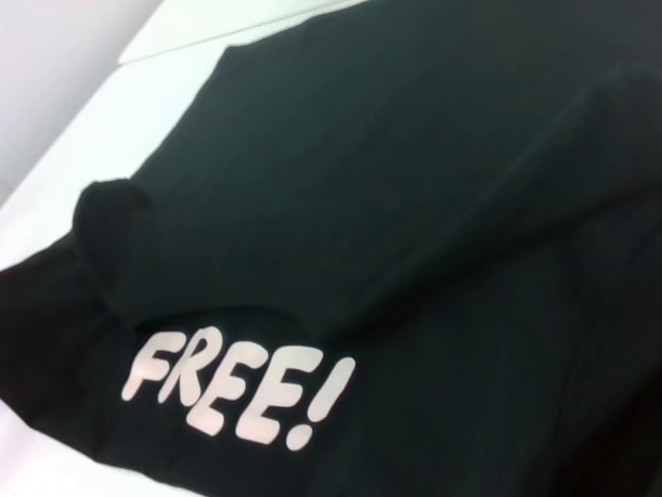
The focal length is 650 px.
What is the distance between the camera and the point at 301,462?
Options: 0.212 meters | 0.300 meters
0.300 meters
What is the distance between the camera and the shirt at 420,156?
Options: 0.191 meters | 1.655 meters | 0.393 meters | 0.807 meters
0.393 meters
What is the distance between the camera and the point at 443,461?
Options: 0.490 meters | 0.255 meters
0.255 meters
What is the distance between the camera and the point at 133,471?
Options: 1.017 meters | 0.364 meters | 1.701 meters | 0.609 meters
0.364 meters
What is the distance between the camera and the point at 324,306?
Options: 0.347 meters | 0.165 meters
0.347 meters
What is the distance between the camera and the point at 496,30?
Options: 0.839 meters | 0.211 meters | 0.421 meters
0.421 meters
